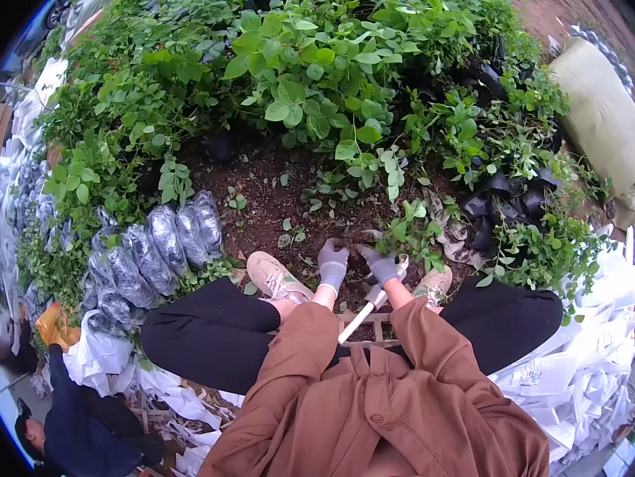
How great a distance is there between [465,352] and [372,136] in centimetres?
42.6

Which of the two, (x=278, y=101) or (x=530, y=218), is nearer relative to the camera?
(x=278, y=101)

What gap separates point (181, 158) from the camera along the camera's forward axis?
671 mm

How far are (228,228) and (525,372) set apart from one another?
1.134 metres

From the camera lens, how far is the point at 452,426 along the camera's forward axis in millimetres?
158

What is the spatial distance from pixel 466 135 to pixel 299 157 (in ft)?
1.515

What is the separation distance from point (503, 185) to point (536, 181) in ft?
0.451

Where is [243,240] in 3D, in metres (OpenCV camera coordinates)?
(-0.217, 0.006, 0.691)

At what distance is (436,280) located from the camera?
647 mm

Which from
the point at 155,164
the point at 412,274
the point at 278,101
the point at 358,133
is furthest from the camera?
the point at 412,274

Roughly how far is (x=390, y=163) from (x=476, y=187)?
309mm

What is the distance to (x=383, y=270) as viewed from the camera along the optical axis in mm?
525

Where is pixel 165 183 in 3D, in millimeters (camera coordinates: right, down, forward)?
(-382, -137, 514)

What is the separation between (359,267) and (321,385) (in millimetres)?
441

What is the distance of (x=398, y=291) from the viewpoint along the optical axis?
1.627ft

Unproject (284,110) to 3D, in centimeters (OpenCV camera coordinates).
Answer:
(-5.5, -20.8, 35.6)

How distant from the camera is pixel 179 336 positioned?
0.336m

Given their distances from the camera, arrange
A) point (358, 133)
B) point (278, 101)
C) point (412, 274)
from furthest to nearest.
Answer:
point (412, 274), point (358, 133), point (278, 101)

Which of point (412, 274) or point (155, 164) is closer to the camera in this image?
point (155, 164)

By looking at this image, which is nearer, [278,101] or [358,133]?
[278,101]

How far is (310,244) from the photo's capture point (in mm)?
683

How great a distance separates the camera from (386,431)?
16.9cm

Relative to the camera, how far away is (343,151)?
0.427 meters
